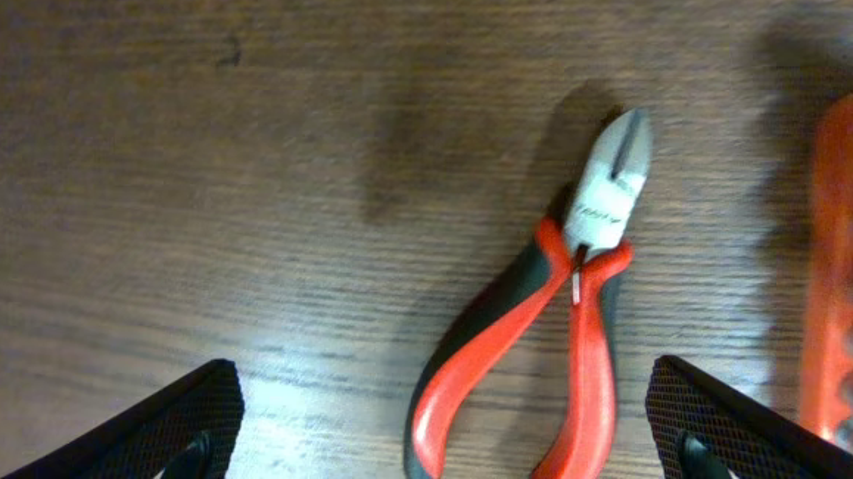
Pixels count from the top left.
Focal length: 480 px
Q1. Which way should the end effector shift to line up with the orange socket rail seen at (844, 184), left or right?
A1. Going by the photo, right.

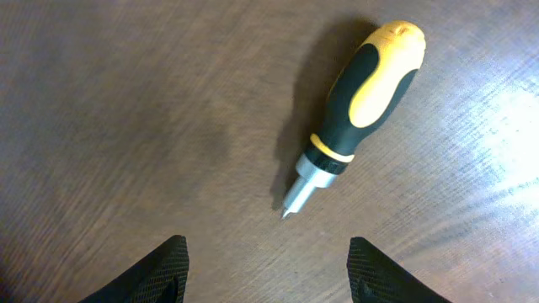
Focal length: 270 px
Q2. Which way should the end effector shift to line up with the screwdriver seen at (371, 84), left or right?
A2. Going by the photo, right.

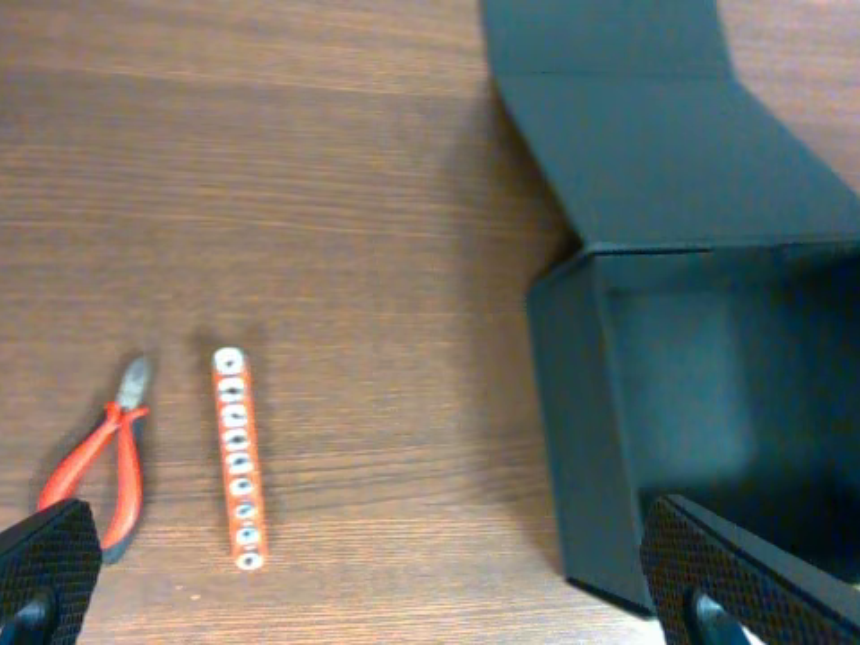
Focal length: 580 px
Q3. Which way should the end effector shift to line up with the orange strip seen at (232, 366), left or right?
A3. Going by the photo, left.

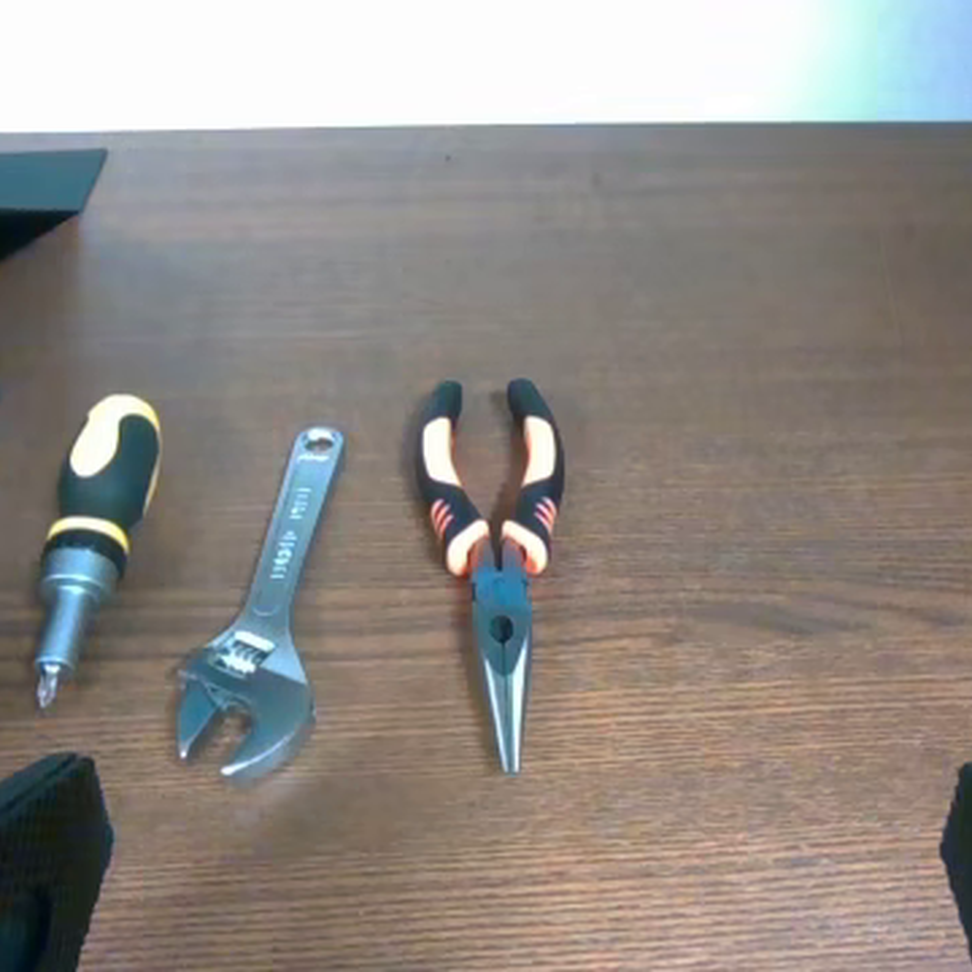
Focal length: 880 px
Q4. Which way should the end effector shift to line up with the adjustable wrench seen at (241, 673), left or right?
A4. Going by the photo, left.

